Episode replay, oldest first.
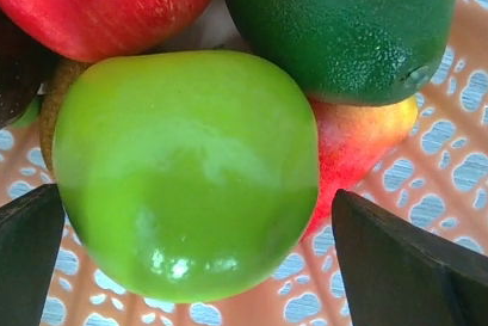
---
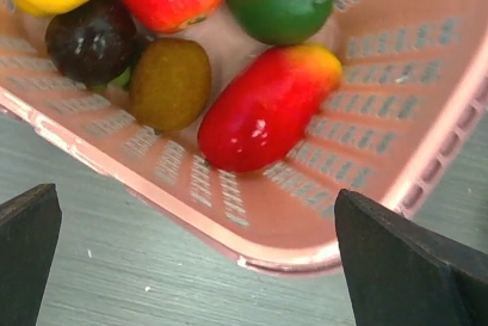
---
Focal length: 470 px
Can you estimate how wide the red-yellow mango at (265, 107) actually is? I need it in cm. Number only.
6.3

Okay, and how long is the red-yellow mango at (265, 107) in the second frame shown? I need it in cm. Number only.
11.1

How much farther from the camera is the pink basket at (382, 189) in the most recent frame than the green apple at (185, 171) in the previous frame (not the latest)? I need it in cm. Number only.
10.8

